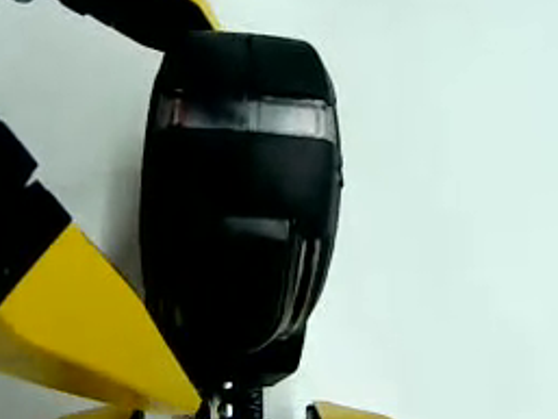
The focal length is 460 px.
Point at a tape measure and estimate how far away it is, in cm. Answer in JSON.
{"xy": [239, 200], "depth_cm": 9.0}
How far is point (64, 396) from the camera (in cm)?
13.4
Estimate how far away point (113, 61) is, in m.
0.218
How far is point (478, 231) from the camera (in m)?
0.184
